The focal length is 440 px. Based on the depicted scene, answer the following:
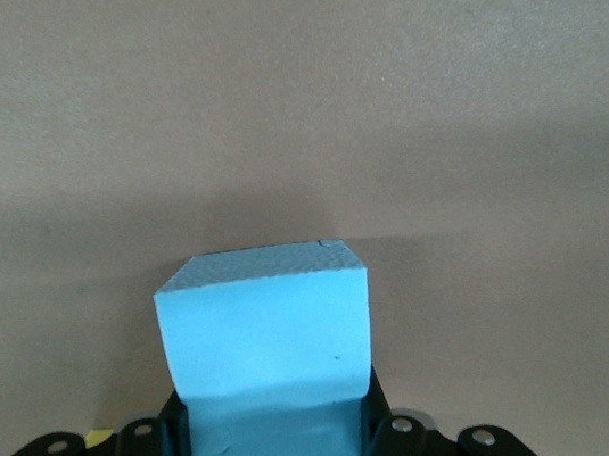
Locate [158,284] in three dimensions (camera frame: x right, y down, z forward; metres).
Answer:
(-0.060, 0.024, 0.183)

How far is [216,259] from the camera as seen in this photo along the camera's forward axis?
0.161 meters

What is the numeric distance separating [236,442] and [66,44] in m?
0.154

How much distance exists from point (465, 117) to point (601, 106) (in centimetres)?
5.5

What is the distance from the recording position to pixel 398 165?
0.573 ft

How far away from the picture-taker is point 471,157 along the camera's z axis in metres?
0.174

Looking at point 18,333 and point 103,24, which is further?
point 18,333

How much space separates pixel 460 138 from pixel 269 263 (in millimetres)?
93

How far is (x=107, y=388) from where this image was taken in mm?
192

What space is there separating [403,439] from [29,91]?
0.178m

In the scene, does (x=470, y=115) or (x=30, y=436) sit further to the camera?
(x=30, y=436)

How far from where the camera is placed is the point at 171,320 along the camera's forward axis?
119 millimetres

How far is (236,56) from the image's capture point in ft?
0.546

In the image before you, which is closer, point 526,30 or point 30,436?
point 526,30

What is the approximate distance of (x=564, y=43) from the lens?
166mm

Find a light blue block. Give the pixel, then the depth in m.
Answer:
[263,338], 0.121 m

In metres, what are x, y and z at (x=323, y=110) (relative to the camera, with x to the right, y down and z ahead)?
(0.008, -0.045, 0.170)

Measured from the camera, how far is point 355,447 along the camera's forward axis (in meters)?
0.129
